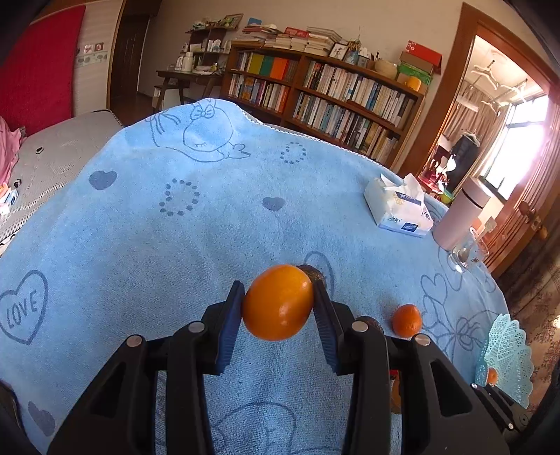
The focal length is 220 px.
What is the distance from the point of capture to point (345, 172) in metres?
0.411

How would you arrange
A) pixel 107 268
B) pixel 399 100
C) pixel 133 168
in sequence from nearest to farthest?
pixel 107 268 → pixel 133 168 → pixel 399 100

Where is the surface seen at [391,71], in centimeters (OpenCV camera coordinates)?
(64.8, -90.9, 84.8)

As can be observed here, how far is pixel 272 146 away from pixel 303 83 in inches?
48.76

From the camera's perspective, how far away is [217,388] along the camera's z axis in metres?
0.128

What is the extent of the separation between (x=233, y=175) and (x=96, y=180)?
0.656 ft

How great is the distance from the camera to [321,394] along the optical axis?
0.143 metres

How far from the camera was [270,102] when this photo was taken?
1489 mm

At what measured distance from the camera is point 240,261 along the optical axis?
219 mm

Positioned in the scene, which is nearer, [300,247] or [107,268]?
[107,268]

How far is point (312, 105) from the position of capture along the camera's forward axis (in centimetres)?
130.3

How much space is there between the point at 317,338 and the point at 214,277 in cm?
11.4

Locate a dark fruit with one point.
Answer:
(313, 272)

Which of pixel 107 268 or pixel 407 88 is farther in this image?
pixel 407 88

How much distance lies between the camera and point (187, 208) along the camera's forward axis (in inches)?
9.46

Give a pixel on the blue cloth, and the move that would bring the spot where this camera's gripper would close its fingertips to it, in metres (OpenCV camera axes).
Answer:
[157,228], offset (-0.129, -0.038, 0.076)

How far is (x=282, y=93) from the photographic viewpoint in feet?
4.566

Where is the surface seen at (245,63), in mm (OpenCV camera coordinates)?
(-283, -1482, 1471)

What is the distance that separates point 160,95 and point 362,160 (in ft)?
9.580
